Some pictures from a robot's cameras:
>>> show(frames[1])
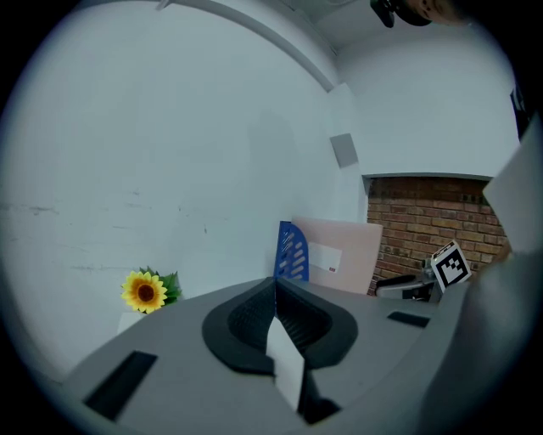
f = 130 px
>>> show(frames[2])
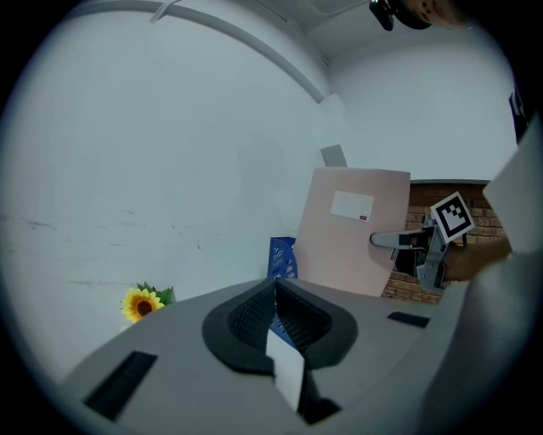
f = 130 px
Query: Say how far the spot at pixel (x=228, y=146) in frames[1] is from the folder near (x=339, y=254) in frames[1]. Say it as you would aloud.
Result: Four hundred thirty-eight millimetres.
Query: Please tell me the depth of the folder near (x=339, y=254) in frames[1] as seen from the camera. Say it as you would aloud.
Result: Two hundred sixty millimetres.
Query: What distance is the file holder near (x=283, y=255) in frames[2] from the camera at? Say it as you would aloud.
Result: Three hundred thirty-four millimetres.
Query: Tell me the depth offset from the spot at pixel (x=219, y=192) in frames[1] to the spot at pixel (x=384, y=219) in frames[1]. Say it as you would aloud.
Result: Three hundred seventy-two millimetres.
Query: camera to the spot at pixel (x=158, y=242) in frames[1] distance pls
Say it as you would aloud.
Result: Two hundred sixty-nine millimetres.
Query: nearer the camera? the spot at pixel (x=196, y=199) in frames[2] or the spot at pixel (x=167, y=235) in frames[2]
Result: The spot at pixel (x=167, y=235) in frames[2].
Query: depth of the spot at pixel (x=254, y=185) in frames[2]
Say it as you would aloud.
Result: Four hundred seventy-five millimetres.
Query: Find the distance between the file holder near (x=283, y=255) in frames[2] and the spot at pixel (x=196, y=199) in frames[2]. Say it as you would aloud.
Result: Three hundred one millimetres.
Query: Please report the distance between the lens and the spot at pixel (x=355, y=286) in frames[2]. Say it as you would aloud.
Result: Two hundred twenty-one millimetres.
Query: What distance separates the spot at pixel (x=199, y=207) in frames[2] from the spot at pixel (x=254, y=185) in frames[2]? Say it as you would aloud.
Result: Two hundred twelve millimetres.
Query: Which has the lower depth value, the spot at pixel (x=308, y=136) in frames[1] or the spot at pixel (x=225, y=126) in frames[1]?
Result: The spot at pixel (x=225, y=126) in frames[1].
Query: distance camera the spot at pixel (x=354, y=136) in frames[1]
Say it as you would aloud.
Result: Six hundred fifty-four millimetres.
